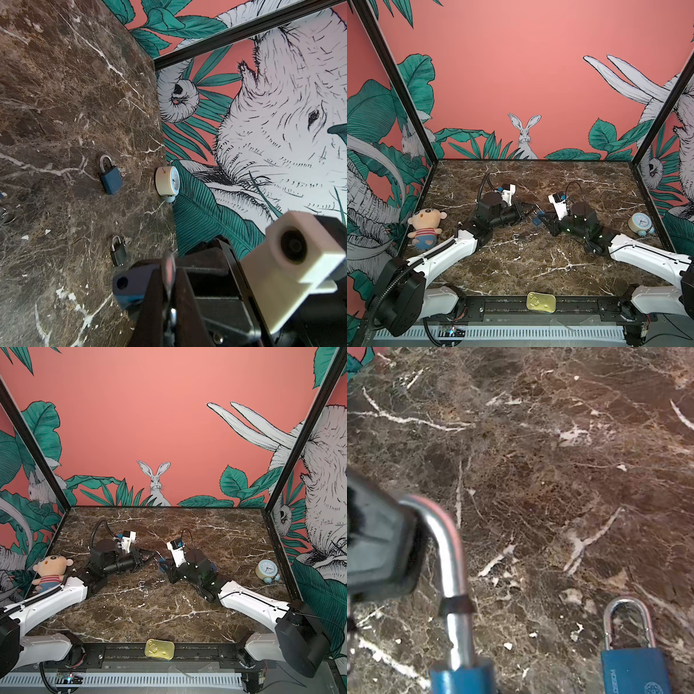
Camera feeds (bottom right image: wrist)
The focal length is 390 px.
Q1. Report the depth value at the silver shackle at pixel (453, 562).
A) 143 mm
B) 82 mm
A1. B

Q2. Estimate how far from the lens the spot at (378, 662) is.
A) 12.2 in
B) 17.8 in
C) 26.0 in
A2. A

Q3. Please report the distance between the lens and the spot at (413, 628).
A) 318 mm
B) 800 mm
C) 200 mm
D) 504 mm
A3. A

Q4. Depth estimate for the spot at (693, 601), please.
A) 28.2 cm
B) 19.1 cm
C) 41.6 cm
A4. A

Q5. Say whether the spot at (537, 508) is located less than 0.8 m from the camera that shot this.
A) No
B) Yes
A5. B

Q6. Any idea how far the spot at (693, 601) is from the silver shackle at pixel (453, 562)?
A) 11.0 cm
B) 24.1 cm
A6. B

